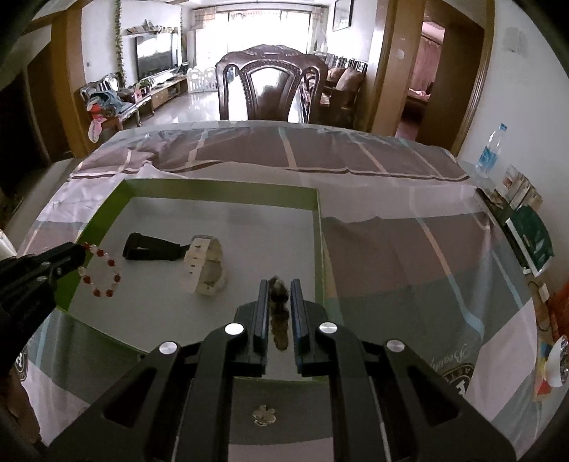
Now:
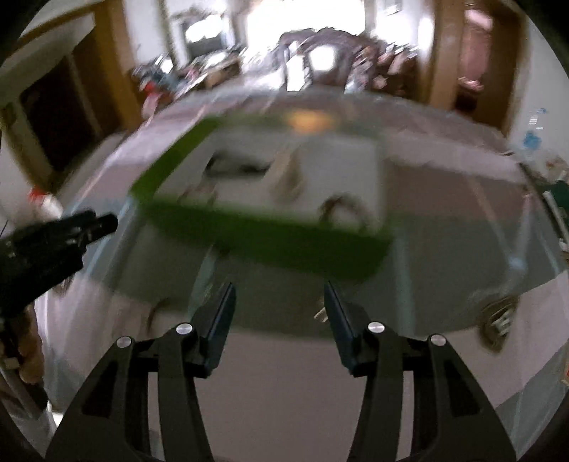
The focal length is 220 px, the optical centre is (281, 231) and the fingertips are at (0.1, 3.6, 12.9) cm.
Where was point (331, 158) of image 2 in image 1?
[262, 230]
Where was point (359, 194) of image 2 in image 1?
[294, 278]
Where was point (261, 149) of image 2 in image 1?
[185, 219]
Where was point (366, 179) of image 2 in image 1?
[302, 258]
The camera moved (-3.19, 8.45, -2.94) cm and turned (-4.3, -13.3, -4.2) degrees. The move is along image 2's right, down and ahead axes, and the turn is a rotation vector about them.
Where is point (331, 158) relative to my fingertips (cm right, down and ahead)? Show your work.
Same point in image 1: (262, 230)
Lens distortion: too large to triangulate
Depth ≈ 29.8 cm
Right of the camera ≈ 7.3 cm
Down from the camera ≈ -10.5 cm
From the fingertips = (right, down, depth) − fingertips = (7.3, -10.5, 29.8) − (0.1, 3.6, 12.9) = (7.2, -14.1, 16.9) cm
Between the fingers? no
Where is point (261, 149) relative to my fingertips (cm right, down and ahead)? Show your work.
Same point in image 1: (185, 219)
Lens distortion: too large to triangulate
Depth ≈ 32.1 cm
Right of the camera ≈ -3.0 cm
Down from the camera ≈ -12.6 cm
From the fingertips = (right, down, depth) − fingertips = (-3.0, -12.6, 32.1) − (0.1, 3.6, 12.9) = (-3.1, -16.2, 19.2) cm
Between the fingers? no
